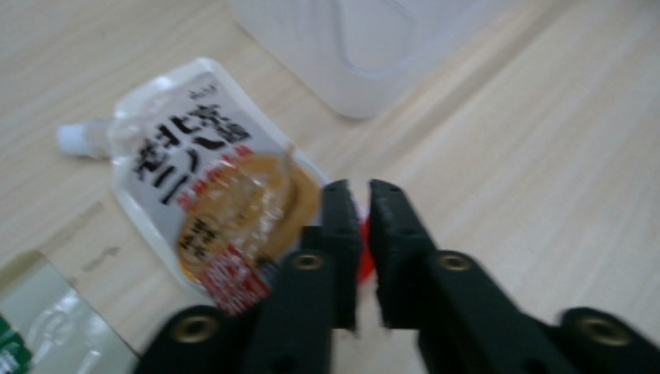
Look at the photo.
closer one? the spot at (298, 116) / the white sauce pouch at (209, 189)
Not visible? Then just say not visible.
white sauce pouch at (209, 189)

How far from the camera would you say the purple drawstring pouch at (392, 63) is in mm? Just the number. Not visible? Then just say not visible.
not visible

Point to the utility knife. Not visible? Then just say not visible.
not visible

